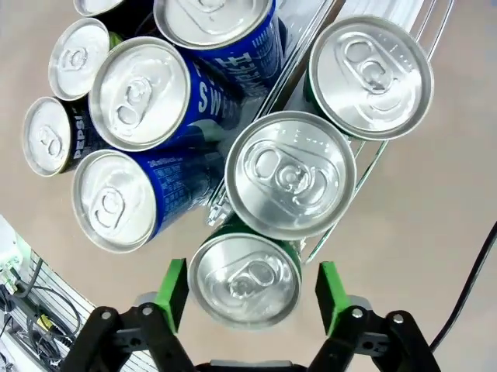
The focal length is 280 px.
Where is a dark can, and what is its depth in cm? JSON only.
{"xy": [59, 135], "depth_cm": 14.0}
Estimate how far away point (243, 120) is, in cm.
23.1
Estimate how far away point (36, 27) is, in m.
0.258
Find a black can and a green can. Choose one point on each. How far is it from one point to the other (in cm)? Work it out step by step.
Black can: at (128, 17), depth ~ 13.3 cm
Green can: at (244, 273), depth ~ 11.9 cm
Difference across the image ~ 15.7 cm
Depth difference = 13.3 - 11.9 = 1.4 cm
Distance = sqrt(difference across the image**2 + depth difference**2) = sqrt(15.7**2 + 1.4**2) = 15.8 cm
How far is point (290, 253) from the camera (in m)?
0.119
